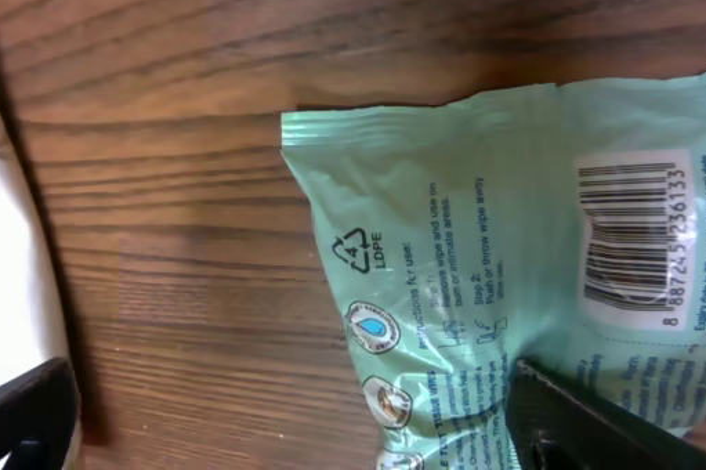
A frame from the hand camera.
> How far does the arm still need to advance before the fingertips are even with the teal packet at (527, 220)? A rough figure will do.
1 centimeter ahead.
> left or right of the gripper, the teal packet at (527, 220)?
Easy: right.
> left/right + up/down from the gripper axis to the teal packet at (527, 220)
You'd move 4.7 cm right and 3.4 cm up.
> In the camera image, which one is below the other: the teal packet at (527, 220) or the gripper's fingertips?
In the camera image, the gripper's fingertips are below the teal packet at (527, 220).
